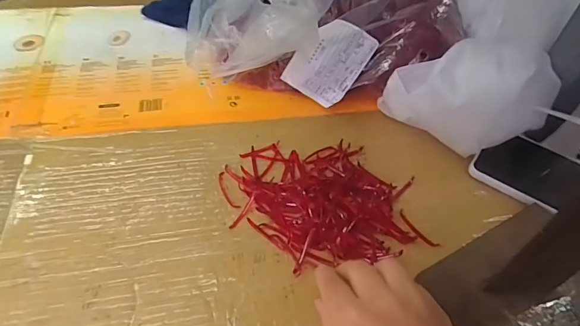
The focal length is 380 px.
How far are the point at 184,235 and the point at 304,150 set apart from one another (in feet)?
0.483

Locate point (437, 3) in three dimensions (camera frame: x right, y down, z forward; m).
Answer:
(0.168, -0.182, 0.439)

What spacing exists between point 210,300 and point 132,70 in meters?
0.310

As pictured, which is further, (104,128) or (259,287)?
(104,128)

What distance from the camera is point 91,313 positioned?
11.27 inches

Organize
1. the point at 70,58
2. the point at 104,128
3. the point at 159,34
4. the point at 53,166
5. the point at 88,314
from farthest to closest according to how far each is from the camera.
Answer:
the point at 159,34, the point at 70,58, the point at 104,128, the point at 53,166, the point at 88,314

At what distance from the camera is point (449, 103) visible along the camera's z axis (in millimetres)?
354

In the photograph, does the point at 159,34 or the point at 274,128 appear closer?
the point at 274,128

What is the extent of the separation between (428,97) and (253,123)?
0.185 meters

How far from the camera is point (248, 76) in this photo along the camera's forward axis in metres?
0.453

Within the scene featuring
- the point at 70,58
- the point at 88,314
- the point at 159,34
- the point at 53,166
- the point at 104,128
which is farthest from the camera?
the point at 159,34

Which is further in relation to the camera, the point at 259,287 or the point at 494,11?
the point at 494,11

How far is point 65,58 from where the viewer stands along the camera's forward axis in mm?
479

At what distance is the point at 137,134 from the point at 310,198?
19.7 cm

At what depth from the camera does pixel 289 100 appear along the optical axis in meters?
0.453

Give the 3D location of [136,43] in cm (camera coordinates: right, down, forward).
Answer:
(-20.4, -15.9, 51.1)

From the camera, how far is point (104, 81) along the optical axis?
0.454 m

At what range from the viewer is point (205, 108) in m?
0.440

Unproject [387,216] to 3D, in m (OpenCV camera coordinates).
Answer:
(0.088, 0.049, 0.350)

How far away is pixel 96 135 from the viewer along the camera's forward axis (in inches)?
15.68

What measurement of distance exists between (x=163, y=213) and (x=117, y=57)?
0.252m

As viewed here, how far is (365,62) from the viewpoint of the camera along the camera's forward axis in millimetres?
426

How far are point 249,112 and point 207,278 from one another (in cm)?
20.2
